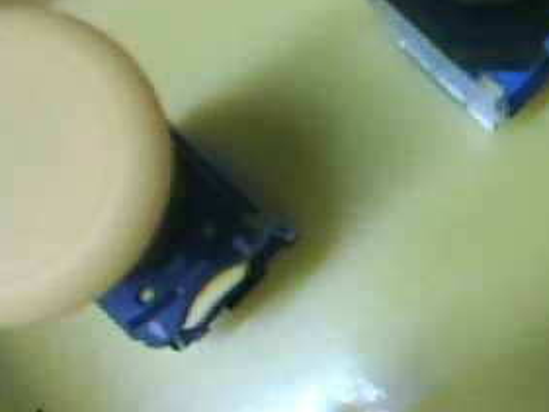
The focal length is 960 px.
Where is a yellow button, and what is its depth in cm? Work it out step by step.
Position in the image: (8, 172)
Endpoints: (10, 8), (10, 325)
Apparent size = 325 − 8 = 317 px
Physical size ≈ 3.8 cm
Depth = focal length × physical size / apparent size = 960 × 3.8 / 317 = 11.5 cm
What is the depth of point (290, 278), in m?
0.187
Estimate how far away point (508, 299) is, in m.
0.182
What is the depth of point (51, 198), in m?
0.111
